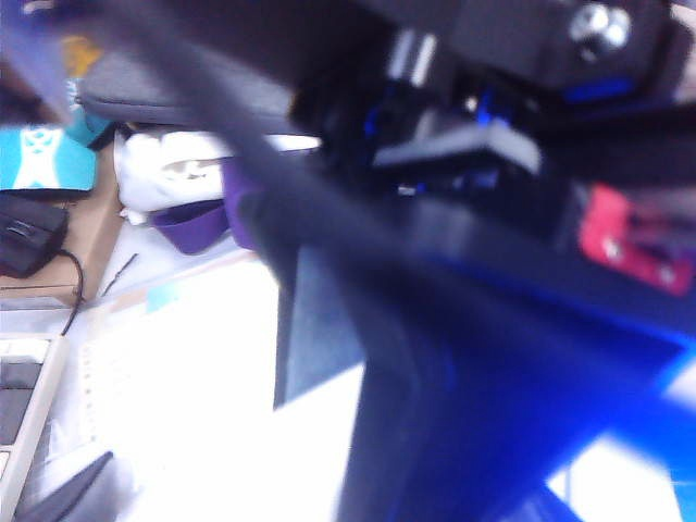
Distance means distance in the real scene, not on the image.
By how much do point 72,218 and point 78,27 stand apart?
451 mm

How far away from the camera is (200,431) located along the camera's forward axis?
34.4cm

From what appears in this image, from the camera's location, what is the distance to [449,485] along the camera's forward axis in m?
0.075

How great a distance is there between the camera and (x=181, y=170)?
41.0 centimetres

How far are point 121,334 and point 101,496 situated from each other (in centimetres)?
35.2

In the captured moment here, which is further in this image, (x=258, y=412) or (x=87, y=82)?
(x=87, y=82)

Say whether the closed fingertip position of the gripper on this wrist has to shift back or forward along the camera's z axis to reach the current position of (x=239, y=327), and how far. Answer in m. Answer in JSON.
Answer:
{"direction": "forward", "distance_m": 0.288}

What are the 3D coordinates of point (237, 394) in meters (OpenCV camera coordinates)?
(-0.086, 0.095, 0.354)

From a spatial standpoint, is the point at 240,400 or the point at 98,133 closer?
the point at 240,400

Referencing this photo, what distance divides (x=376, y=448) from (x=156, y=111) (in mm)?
421

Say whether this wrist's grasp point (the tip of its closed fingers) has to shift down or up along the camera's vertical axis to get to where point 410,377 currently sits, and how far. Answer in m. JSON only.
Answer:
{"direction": "up", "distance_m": 0.022}

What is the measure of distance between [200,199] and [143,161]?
6.0 cm

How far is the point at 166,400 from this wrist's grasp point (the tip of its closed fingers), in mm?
301

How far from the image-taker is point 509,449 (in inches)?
2.82

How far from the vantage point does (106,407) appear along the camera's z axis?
366 mm

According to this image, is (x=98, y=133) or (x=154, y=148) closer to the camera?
(x=154, y=148)

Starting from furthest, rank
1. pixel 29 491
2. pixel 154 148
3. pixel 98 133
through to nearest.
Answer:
pixel 98 133, pixel 154 148, pixel 29 491

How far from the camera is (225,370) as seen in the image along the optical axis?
0.365 metres

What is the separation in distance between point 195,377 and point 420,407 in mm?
331

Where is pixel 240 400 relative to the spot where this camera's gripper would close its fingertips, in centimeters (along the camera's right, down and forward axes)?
(-7.3, 6.0, 25.6)

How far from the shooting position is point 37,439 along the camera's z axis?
349 millimetres

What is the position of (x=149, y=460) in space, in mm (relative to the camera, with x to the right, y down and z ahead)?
(-142, 136, 339)

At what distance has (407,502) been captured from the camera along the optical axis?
0.256ft

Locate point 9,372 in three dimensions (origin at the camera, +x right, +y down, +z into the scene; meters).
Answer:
(-0.252, 0.080, 0.359)

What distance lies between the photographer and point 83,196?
1.535 ft

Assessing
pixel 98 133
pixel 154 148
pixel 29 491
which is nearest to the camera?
pixel 29 491

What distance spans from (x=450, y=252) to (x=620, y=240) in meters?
0.019
